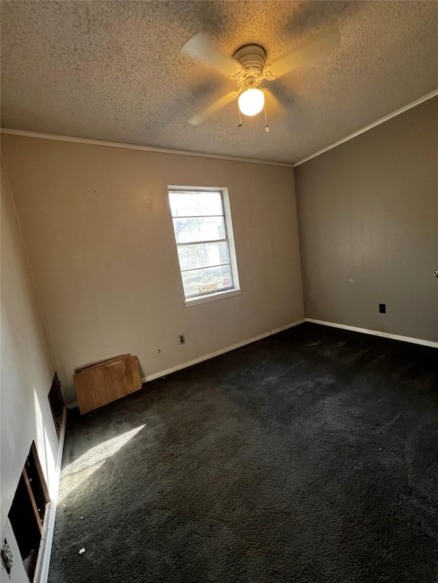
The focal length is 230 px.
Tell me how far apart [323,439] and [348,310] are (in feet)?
7.67

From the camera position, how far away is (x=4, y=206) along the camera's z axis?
71.0 inches

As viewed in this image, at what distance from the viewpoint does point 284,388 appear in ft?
7.57

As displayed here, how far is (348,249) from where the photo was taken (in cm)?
335

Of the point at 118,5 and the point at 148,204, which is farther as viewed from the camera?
the point at 148,204

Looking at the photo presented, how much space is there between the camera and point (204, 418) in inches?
79.3

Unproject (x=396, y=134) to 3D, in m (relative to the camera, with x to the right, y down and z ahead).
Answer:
(1.99, -1.75, 2.62)

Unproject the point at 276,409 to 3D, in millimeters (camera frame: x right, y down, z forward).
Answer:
(492, 1020, 2020)

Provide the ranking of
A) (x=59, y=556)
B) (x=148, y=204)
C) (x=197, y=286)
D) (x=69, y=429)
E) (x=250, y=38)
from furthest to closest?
(x=197, y=286)
(x=148, y=204)
(x=69, y=429)
(x=250, y=38)
(x=59, y=556)

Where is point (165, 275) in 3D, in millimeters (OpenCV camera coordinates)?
(-644, -189, 2809)

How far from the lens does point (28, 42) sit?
128 centimetres

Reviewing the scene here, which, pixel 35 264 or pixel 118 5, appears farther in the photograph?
pixel 35 264

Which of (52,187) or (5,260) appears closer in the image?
(5,260)

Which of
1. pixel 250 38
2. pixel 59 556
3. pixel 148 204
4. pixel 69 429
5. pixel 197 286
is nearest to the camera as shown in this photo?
pixel 59 556

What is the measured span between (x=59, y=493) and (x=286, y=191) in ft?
14.0

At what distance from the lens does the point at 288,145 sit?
3037mm

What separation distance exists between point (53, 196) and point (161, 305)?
4.93 feet

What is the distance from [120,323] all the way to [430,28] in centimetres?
334

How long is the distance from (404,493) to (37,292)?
9.91ft

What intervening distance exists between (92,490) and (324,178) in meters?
4.23

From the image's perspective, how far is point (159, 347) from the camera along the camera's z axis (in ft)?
9.25

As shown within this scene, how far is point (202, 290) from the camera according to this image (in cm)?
319

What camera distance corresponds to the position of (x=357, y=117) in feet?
8.33
